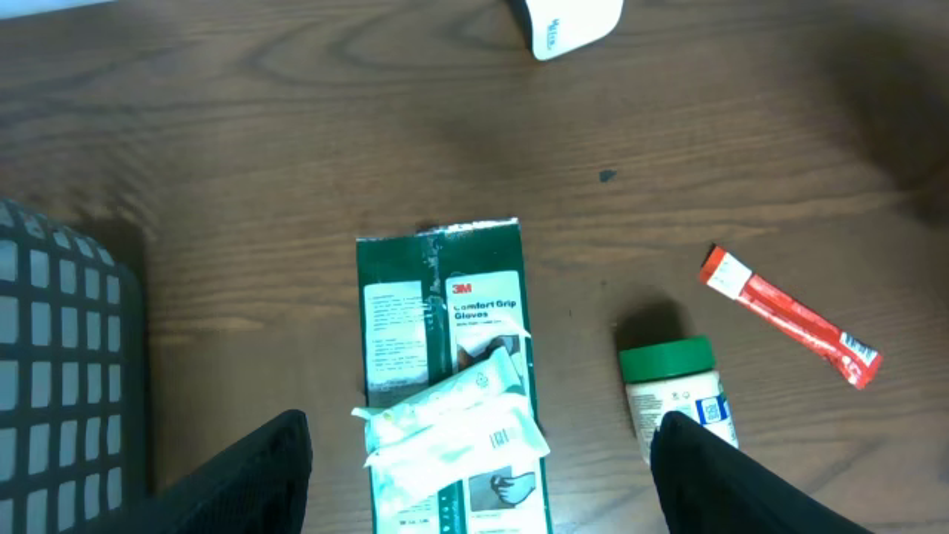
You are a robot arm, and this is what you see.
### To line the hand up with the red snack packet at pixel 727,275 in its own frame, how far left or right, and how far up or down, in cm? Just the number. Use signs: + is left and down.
-21, 11

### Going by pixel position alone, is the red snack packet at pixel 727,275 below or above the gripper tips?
above

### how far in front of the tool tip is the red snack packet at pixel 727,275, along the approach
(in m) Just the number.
0.29

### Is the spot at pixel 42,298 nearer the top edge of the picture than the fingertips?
yes

